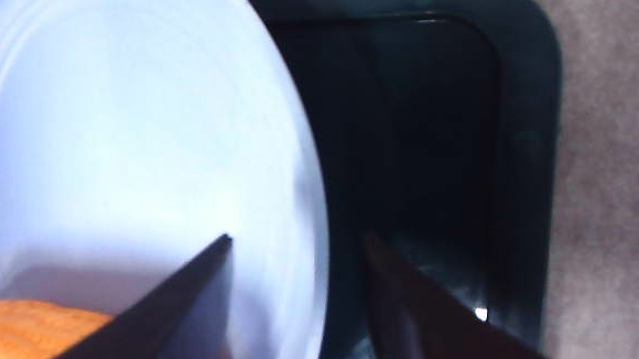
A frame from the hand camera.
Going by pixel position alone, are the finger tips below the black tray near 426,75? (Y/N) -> Y
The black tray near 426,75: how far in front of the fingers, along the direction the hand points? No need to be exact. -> about 2 centimeters
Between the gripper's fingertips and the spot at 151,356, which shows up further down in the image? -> the spot at 151,356
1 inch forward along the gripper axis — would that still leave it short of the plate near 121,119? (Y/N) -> Y
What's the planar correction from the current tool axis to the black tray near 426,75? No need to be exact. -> 3 centimeters right; 4 centimeters up
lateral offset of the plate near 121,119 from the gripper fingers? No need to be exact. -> 6 centimeters left
